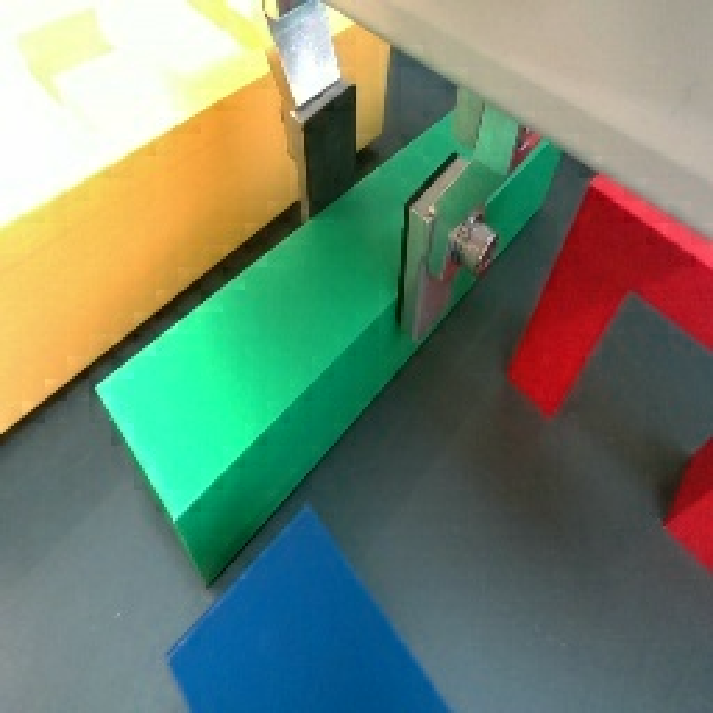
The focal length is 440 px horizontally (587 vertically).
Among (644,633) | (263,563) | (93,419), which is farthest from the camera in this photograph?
(93,419)

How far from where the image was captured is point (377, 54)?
19.9cm

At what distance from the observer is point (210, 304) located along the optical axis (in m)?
0.142

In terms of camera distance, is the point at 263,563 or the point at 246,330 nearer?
the point at 263,563

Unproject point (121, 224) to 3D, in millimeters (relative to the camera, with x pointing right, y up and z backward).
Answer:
(-73, 32, -139)

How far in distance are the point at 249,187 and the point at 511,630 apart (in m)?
0.149

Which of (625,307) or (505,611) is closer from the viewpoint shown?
(505,611)

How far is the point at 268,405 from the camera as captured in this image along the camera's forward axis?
0.405ft

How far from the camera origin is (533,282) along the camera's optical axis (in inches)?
7.58

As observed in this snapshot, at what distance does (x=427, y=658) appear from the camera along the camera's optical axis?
120mm

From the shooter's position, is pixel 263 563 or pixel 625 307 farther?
pixel 625 307

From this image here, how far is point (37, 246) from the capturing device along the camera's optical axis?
0.122 meters

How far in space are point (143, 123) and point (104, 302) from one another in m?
0.046

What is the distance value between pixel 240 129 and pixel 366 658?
13.7 centimetres

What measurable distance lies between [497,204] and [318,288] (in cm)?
8.4

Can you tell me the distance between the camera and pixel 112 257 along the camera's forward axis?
0.142 metres

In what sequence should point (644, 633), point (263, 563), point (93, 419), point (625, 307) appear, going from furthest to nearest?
point (625, 307), point (93, 419), point (644, 633), point (263, 563)

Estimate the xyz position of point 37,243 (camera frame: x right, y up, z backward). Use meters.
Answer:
(-0.088, 0.024, -0.122)

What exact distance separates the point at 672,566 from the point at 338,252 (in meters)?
0.133

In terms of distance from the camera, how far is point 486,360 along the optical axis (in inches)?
6.70

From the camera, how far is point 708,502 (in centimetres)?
12.8

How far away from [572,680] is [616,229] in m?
0.094

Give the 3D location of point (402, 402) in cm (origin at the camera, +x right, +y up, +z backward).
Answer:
(2.0, -1.3, -15.9)
